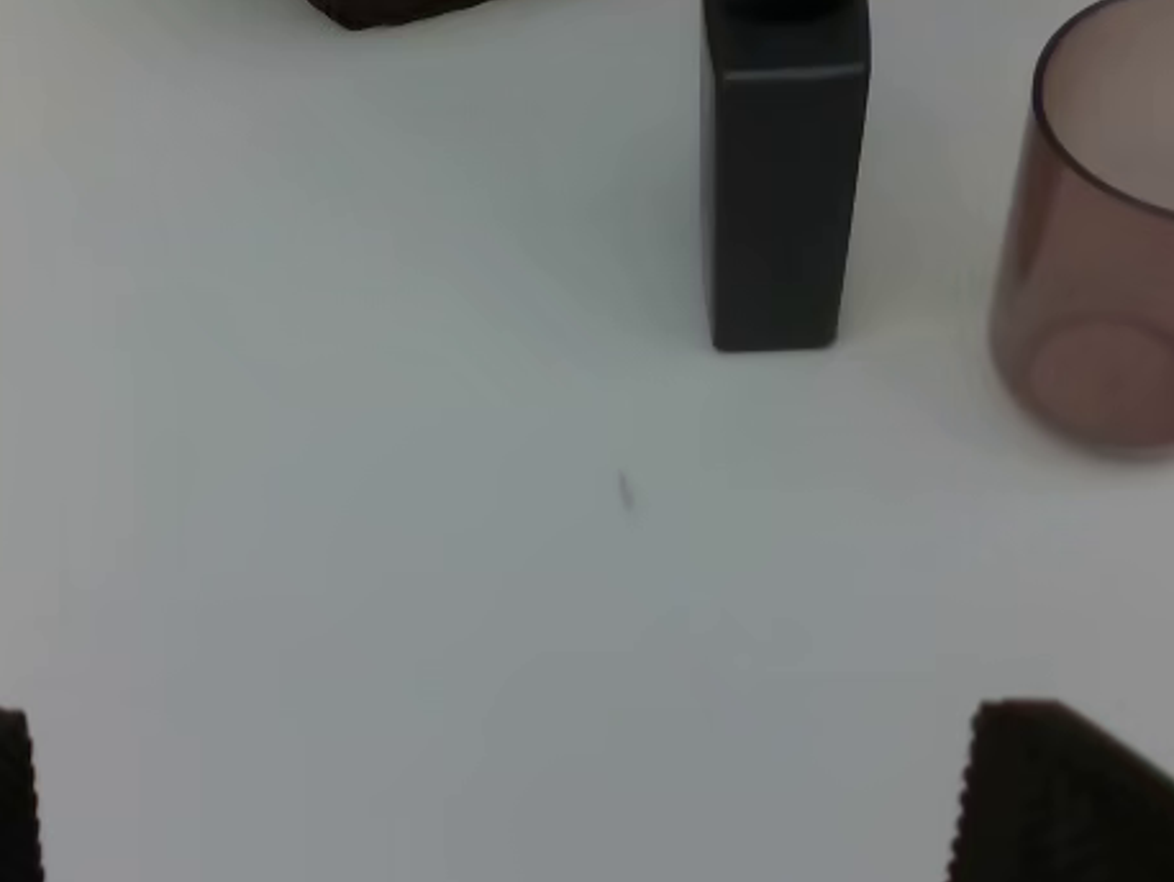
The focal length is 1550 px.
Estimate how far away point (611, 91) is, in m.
0.488
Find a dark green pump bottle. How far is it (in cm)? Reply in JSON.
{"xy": [790, 134], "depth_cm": 35.6}
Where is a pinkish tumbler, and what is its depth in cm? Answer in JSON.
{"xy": [1136, 226], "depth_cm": 31.6}
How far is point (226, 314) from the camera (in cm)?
45.4
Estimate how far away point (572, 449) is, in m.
0.415
